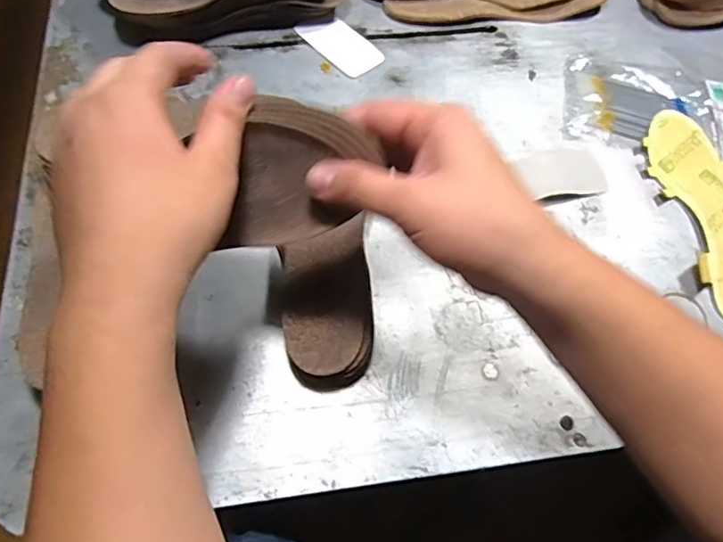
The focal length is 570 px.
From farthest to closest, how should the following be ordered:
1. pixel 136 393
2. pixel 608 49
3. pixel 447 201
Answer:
pixel 608 49, pixel 447 201, pixel 136 393

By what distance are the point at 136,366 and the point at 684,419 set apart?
0.26 meters

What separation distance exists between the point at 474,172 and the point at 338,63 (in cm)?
35.4

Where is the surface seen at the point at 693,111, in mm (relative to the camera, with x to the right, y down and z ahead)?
(350, -169, 599)

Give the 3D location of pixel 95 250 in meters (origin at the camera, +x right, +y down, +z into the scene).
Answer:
(-0.123, -0.010, 0.262)

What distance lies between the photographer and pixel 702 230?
0.54 meters

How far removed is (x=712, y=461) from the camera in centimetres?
28.6

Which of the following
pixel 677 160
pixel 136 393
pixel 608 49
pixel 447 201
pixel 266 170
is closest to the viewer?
pixel 136 393

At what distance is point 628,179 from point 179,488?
488 mm

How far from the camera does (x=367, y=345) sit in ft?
1.45

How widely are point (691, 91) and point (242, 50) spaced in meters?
0.49

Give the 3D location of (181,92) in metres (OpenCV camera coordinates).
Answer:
(-0.185, -0.183, 0.570)

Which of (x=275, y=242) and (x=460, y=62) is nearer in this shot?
(x=275, y=242)

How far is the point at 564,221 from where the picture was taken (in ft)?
1.77

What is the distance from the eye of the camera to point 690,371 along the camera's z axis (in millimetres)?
291

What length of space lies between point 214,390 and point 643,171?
451mm

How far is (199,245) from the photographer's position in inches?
11.18

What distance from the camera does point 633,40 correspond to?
64.1 centimetres

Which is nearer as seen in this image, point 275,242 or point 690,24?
point 275,242

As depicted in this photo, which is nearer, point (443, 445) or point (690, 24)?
point (443, 445)

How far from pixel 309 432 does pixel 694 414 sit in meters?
0.26

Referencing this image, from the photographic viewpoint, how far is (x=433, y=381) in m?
0.46

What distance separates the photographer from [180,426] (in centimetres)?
28.5
